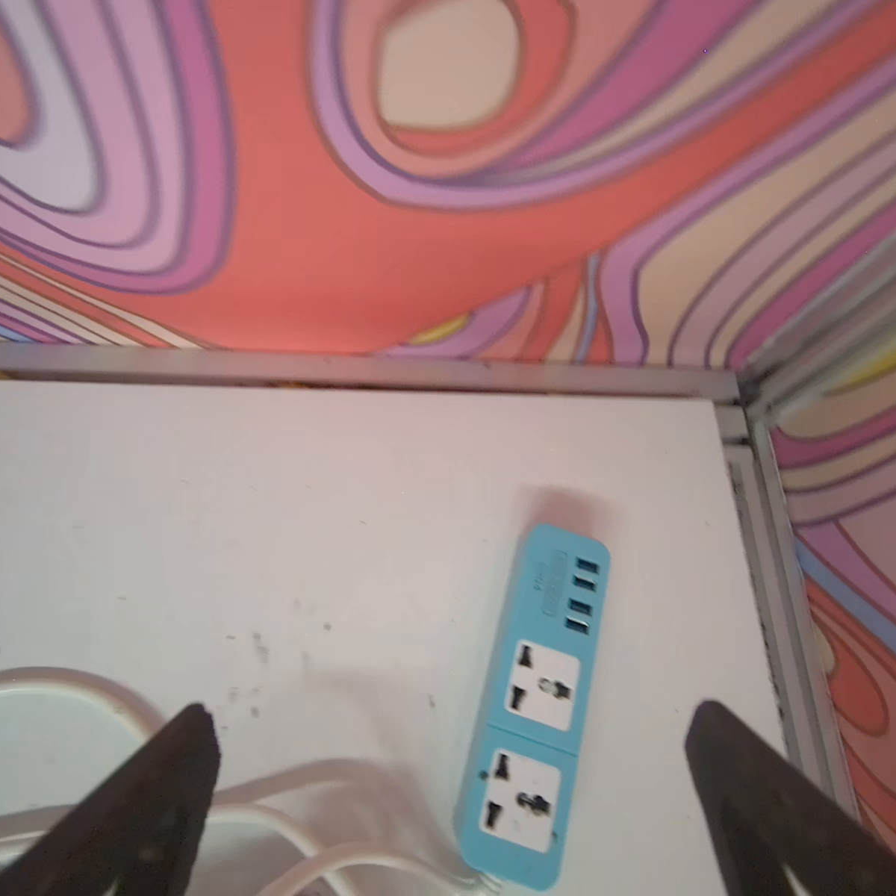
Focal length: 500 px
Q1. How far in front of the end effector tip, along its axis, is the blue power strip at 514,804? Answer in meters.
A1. Around 0.084 meters

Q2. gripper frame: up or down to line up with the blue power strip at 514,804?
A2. Down

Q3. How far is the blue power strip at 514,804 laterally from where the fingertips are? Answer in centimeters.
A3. Right 3.1 centimeters

